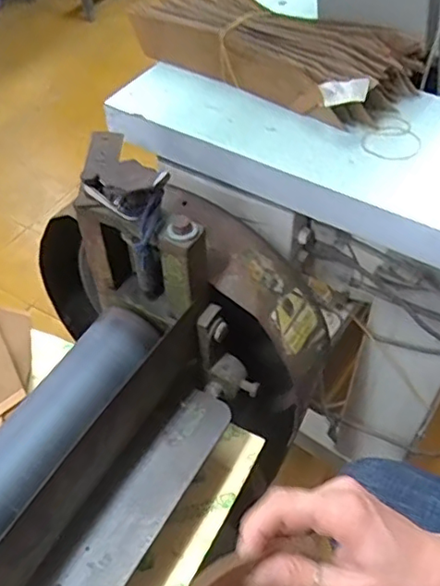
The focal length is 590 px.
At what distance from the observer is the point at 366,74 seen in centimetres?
51.0

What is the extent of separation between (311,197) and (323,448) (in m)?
0.645

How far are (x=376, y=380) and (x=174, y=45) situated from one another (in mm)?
489

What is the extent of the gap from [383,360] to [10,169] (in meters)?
1.301

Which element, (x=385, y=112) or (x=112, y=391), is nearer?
(x=112, y=391)

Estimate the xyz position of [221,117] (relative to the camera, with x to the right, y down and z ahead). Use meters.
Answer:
(0.001, -0.164, 0.567)

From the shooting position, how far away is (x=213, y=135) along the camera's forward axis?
21.52 inches

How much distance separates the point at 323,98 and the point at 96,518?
41.1 cm

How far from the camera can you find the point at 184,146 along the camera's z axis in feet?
1.837

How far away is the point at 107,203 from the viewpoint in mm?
474

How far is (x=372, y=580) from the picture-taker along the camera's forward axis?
1.033 feet

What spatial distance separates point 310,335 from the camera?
0.572 m

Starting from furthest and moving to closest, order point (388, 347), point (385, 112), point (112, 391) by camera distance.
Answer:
point (388, 347) > point (385, 112) > point (112, 391)

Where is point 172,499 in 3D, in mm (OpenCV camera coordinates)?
(-41, 179, 495)

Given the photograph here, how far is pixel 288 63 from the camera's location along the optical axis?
528 millimetres

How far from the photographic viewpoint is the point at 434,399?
789 millimetres

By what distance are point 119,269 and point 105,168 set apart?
0.093m

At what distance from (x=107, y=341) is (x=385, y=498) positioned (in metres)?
0.302

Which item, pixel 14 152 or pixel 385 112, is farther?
pixel 14 152

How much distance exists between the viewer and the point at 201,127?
556 mm

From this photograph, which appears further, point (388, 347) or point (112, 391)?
point (388, 347)

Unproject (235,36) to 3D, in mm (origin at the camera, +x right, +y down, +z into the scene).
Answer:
(14, -232, 553)

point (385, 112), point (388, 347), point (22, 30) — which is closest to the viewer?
point (385, 112)
